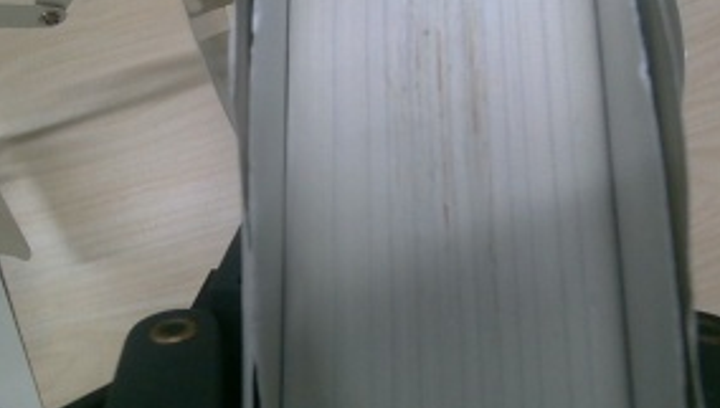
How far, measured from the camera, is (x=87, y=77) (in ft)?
0.920

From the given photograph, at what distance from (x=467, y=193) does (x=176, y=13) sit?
0.267 metres

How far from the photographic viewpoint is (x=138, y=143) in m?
0.279

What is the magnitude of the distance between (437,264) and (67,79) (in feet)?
0.912

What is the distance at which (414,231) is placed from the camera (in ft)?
0.214

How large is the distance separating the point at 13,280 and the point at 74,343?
0.145 ft

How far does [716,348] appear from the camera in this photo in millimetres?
72

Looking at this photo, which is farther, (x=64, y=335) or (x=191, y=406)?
(x=64, y=335)

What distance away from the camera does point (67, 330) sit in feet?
0.874

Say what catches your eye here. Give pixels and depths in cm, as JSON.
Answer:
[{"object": "thick white book", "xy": [465, 204], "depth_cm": 6.5}]

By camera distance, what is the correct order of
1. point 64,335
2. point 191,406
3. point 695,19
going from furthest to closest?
point 695,19
point 64,335
point 191,406

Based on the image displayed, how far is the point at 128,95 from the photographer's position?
0.281 m

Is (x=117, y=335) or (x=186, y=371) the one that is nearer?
(x=186, y=371)

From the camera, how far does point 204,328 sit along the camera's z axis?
7.6 cm

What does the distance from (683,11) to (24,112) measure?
1.180 ft

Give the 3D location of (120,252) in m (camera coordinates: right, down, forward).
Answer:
(-0.120, 0.024, 0.272)

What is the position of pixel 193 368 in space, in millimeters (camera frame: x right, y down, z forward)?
(-21, 21, 68)

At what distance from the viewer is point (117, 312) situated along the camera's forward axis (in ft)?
0.882
